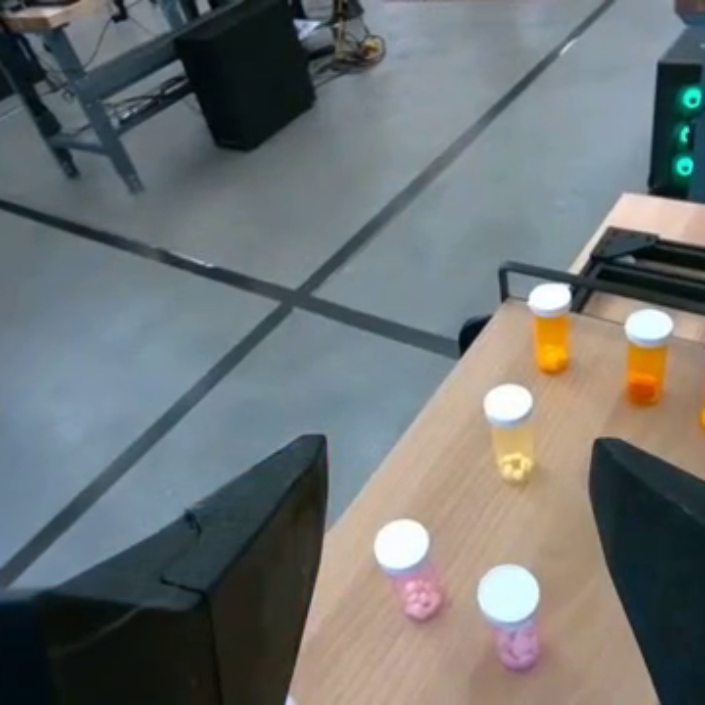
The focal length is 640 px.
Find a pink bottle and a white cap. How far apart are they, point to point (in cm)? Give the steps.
Pink bottle: pixel (402, 541), depth: about 30.2 cm
White cap: pixel (508, 586), depth: about 27.6 cm
Difference in the image plane: about 4.8 cm
Depth difference = 30.2 - 27.6 = 2.6 cm
Distance = sqrt(difference in the image plane^2 + depth difference^2) = sqrt(4.8^2 + 2.6^2) = 5.5 cm
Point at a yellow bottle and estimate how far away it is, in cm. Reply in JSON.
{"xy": [651, 326], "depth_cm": 37.6}
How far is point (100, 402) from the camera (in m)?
2.024
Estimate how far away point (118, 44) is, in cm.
322.4
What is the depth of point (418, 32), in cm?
404.1
